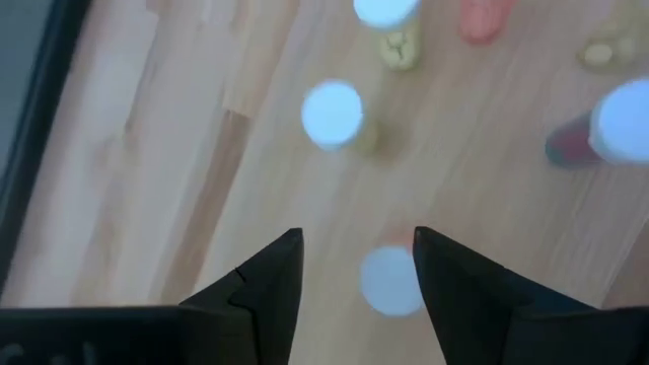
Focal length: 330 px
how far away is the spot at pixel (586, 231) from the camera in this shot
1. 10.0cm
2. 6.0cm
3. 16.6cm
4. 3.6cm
3
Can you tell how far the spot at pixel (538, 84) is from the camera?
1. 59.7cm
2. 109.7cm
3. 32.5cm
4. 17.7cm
4
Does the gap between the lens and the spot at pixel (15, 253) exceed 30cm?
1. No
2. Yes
2
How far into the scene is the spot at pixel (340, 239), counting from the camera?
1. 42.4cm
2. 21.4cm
2
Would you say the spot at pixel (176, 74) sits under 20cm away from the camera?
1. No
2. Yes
1
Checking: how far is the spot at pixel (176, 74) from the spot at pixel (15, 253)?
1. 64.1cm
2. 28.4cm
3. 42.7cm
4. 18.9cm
2
